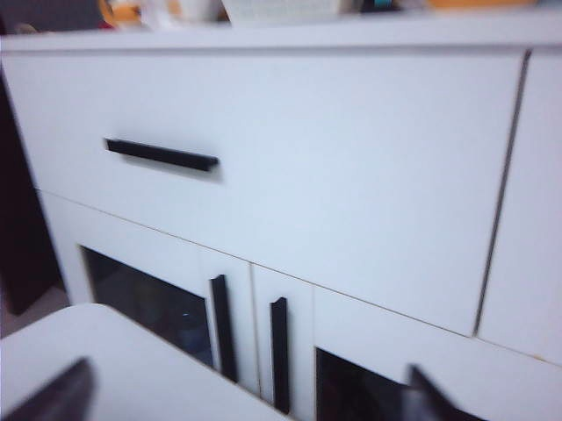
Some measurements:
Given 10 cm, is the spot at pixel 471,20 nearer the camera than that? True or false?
False
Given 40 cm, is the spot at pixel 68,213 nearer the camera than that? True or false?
False
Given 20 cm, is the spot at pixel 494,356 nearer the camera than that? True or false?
False
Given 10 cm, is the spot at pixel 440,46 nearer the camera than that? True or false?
False
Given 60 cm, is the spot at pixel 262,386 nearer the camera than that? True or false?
True
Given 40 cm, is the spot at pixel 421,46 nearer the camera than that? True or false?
True
